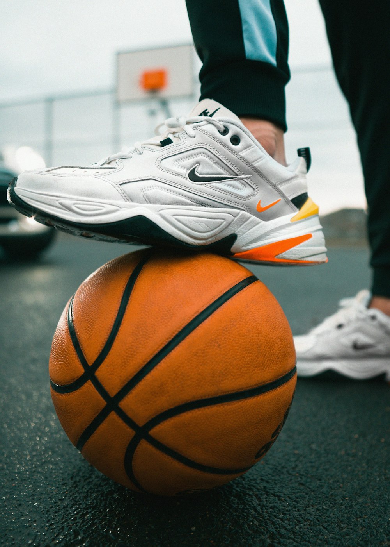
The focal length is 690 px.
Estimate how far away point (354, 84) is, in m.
0.877
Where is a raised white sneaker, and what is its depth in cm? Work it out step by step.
Pixel: (185, 193)
Opposite edges: (10, 185), (316, 206)
Size in the image = sqrt((316 - 10)^2 + (206 - 185)^2) = 307 px
Physical size ≈ 30.9 cm
Distance from the camera = focal length * physical size / size in the image = 690 * 30.9 / 307 = 69.4 cm
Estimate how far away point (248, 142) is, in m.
0.708
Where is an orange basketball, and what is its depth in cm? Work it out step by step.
Pixel: (171, 370)
Opposite edges: (51, 356), (294, 383)
Size in the image = sqrt((294 - 51)^2 + (383 - 356)^2) = 244 px
Physical size ≈ 21.9 cm
Distance from the camera = focal length * physical size / size in the image = 690 * 21.9 / 244 = 61.9 cm
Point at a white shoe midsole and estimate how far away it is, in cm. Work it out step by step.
Pixel: (192, 222)
Opposite edges: (17, 194), (323, 240)
Size in the image = sqrt((323 - 17)^2 + (240 - 194)^2) = 309 px
Physical size ≈ 30.3 cm
Distance from the camera = focal length * physical size / size in the image = 690 * 30.3 / 309 = 67.7 cm
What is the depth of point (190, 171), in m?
0.697
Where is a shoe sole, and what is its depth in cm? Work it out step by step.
Pixel: (197, 232)
Opposite edges: (9, 201), (324, 245)
Size in the image = sqrt((324 - 9)^2 + (245 - 201)^2) = 318 px
Physical size ≈ 31.7 cm
Distance from the camera = focal length * physical size / size in the image = 690 * 31.7 / 318 = 68.8 cm
